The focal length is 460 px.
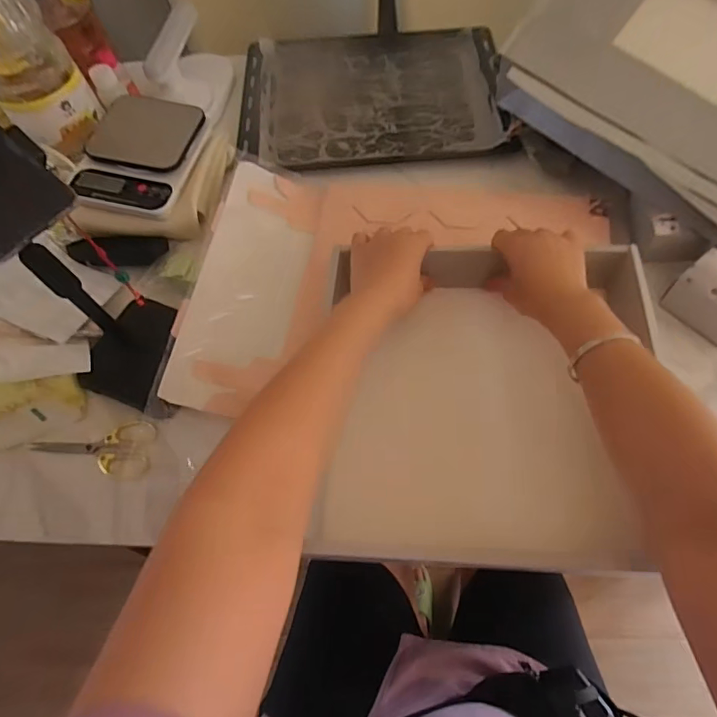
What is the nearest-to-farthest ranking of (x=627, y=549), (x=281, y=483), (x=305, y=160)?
(x=281, y=483)
(x=627, y=549)
(x=305, y=160)

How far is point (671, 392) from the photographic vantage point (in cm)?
30.9

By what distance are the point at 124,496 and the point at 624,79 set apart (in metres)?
0.733

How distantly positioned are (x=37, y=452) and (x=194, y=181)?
1.194 ft

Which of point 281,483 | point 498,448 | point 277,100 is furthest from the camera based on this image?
point 277,100

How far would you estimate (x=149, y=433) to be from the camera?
48.2 centimetres

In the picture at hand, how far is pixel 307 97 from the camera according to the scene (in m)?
0.739

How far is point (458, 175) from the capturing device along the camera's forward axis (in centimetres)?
63.2

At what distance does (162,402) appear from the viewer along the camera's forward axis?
1.579 feet

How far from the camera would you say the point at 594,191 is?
0.576 m

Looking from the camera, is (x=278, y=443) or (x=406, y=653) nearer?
(x=278, y=443)

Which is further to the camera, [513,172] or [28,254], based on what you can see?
[513,172]

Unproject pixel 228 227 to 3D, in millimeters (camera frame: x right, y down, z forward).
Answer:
(-153, -154, 576)

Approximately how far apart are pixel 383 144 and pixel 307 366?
0.455 meters

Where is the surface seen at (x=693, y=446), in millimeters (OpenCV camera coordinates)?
(227, 60, 287)

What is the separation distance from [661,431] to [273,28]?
3.643 feet

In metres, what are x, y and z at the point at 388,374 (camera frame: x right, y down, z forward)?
(0.036, 0.020, 0.510)

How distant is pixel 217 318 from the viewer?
540 millimetres

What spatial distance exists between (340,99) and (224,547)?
2.276 feet

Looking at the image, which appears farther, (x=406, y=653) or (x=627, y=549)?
(x=406, y=653)

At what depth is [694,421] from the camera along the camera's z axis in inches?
11.48

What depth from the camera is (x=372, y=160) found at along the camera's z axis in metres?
0.664

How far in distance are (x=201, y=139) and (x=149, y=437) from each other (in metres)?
0.396
